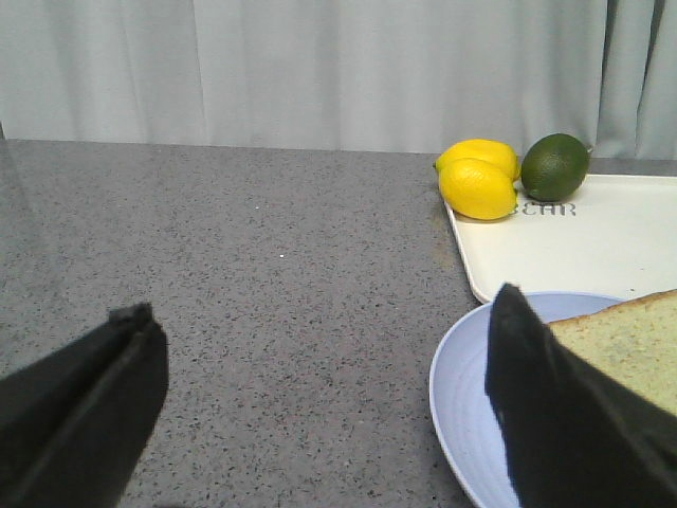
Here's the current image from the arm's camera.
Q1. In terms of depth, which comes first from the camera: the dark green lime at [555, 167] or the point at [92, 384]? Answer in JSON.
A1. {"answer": "point at [92, 384]"}

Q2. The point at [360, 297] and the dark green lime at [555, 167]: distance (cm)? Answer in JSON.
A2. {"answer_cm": 27.4}

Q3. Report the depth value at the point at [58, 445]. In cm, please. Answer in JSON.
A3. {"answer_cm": 7.0}

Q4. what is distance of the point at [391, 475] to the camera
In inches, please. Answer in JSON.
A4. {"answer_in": 11.4}

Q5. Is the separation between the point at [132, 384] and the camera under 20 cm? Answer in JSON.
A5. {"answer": true}

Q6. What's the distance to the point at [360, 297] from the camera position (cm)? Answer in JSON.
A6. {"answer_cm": 42.8}

